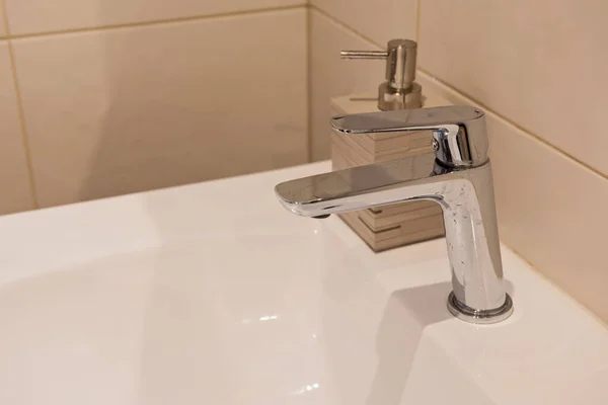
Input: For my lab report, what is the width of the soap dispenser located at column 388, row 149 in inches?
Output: 3.2 in
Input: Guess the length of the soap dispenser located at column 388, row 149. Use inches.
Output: 6.6 in
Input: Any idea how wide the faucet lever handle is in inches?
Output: 1.4 in
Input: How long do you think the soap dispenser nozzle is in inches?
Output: 2.1 in
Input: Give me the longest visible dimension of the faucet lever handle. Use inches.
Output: 4.2 in
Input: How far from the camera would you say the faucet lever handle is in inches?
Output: 31.2 in
